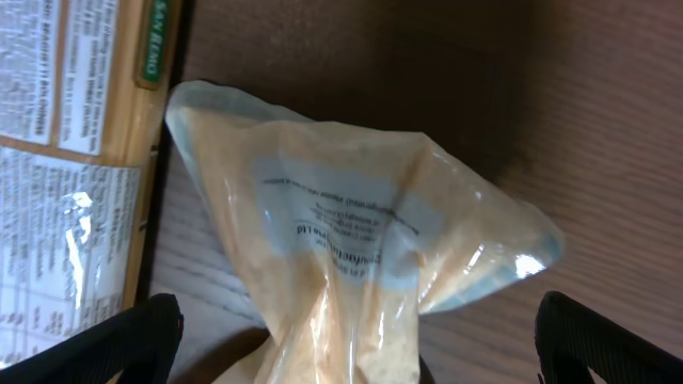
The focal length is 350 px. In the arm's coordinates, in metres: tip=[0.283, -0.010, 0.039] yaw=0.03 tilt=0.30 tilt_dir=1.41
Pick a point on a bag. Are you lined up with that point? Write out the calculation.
Bag: pixel (352, 235)
Where the gripper would land: (337, 289)
Gap right in the image ≈ 0.005 m
Gap up in the image ≈ 0.019 m
Image right, in the arm's axes = (cos(yaw), sin(yaw)) = (cos(0.03), sin(0.03)) = (1.000, 0.030)
Image up, in the arm's axes = (-sin(yaw), cos(yaw)) = (-0.030, 1.000)
Move = gap right × image right + gap up × image up = 0.005 × (1.000, 0.030) + 0.019 × (-0.030, 1.000) = (0.004, 0.019) m
Goal = tip + move = (0.283, -0.010) + (0.004, 0.019) = (0.287, 0.009) m
Length of the move = √(0.004² + 0.019²) = 0.019 m
Lined up (within 0.02 m)? 0.019 < 0.02, so yes
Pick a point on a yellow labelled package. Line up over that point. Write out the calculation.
Yellow labelled package: pixel (75, 160)
Where the gripper would land: (337, 289)
Gap right in the image ≈ -0.082 m
Gap up in the image ≈ 0.040 m
Image right, in the arm's axes = (cos(yaw), sin(yaw)) = (cos(0.03), sin(0.03)) = (1.000, 0.030)
Image up, in the arm's axes = (-sin(yaw), cos(yaw)) = (-0.030, 1.000)
Move = gap right × image right + gap up × image up = -0.082 × (1.000, 0.030) + 0.040 × (-0.030, 1.000) = (-0.083, 0.038) m
Goal = tip + move = (0.283, -0.010) + (-0.083, 0.038) = (0.200, 0.028) m
Length of the move = √((-0.083)² + 0.038²) = 0.091 m
Lined up before moving (within 0.02 m)? 0.091 ≥ 0.02, so no
